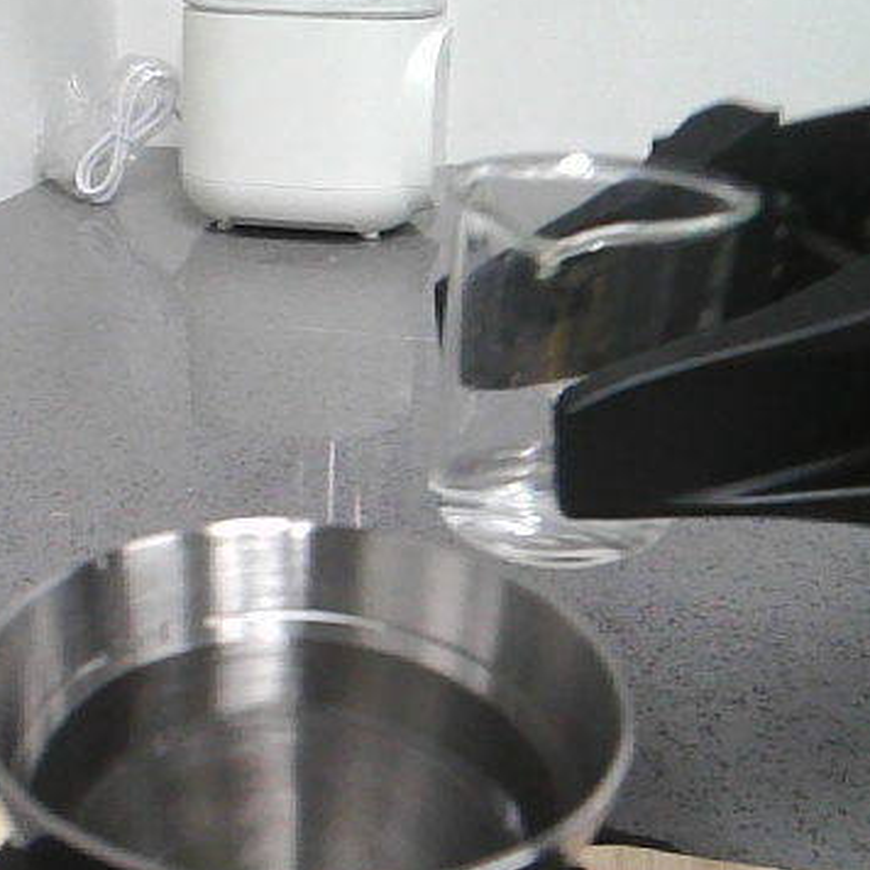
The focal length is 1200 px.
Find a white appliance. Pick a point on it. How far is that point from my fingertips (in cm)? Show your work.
Where the fingertips would meet: at (280, 861), depth ≈ 11.6 cm
White appliance: at (314, 79), depth ≈ 89.9 cm
Forward = object depth - fingertip depth = 89.9 - 11.6 = 78.3 cm
Right of the fingertips ≈ 2.2 cm
Down from the fingertips ≈ -35.9 cm
Total distance = √(forward² + right² + down²) = √(78.3² + 2.2² + (-35.9)²) = 86.2 cm
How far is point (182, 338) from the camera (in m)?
0.736
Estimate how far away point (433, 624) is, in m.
0.104
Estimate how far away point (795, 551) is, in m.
0.507
